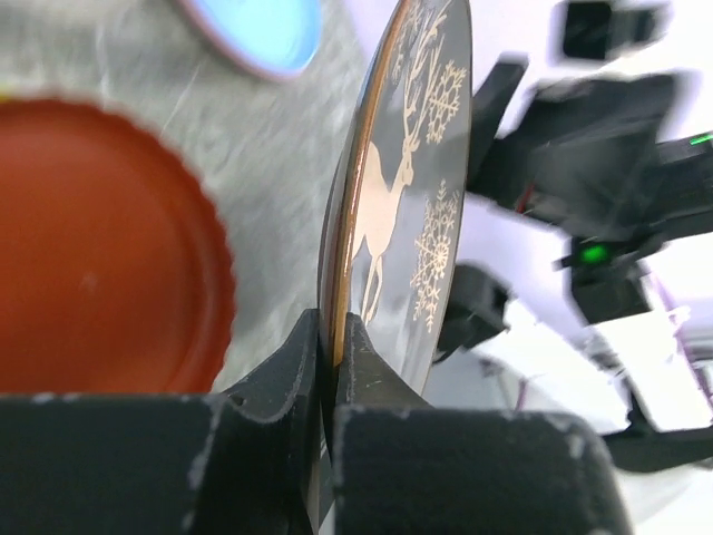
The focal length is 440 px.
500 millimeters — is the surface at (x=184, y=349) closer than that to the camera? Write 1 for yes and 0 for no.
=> 1
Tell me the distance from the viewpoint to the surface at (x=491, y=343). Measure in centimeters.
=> 45.8 centimeters
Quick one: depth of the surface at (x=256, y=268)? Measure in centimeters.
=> 39.2 centimeters
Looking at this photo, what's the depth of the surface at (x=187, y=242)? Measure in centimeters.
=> 27.1 centimeters
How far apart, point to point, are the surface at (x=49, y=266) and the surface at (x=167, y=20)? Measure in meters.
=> 0.260 meters
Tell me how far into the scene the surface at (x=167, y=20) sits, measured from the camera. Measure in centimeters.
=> 35.8 centimeters
